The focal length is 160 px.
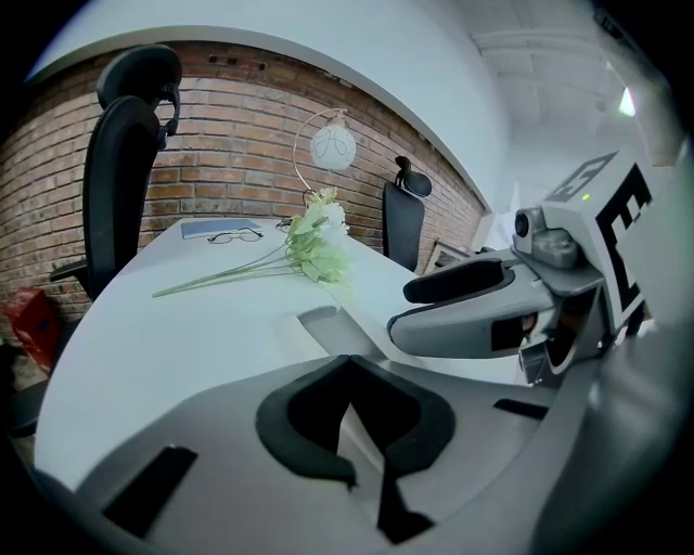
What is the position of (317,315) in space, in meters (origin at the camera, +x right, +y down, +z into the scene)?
(-0.036, 0.046, 0.185)

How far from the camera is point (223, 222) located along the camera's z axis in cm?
40.6

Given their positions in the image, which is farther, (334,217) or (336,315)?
(334,217)

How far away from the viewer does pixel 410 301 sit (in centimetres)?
16.7

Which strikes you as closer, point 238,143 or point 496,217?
point 238,143

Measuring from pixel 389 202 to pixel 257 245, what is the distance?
57.9 centimetres

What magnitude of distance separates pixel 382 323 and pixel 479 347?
0.455 feet

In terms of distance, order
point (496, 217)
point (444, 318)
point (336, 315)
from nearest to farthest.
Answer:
point (444, 318)
point (336, 315)
point (496, 217)

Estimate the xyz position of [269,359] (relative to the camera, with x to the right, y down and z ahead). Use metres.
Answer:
(-0.066, 0.069, 0.121)

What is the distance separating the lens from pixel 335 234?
225 millimetres

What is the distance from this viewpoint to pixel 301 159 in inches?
22.89

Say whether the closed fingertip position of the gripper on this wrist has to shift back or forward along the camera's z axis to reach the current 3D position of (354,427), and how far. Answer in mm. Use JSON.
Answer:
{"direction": "back", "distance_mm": 20}

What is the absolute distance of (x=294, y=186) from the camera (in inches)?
24.52

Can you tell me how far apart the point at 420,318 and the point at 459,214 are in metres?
2.012

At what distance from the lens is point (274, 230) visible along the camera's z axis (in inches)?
18.37

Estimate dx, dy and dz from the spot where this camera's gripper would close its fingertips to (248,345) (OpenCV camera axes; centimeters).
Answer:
(-9.7, 0.8, 1.7)

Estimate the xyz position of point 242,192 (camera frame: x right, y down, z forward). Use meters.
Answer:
(-0.407, -0.325, 0.522)

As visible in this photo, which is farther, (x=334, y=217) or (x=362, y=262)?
(x=362, y=262)

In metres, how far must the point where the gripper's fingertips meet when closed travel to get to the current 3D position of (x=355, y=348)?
0.049

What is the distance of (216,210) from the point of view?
1.630 ft

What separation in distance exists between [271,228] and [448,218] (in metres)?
1.640

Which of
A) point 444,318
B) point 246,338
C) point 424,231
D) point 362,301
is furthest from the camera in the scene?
point 424,231

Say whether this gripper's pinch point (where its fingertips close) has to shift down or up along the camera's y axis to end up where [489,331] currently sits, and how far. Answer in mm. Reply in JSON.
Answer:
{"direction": "up", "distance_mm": 27}

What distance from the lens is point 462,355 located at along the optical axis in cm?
7.3

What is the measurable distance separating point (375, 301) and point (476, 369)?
0.160 metres

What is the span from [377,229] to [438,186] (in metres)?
0.710

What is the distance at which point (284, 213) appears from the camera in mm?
655
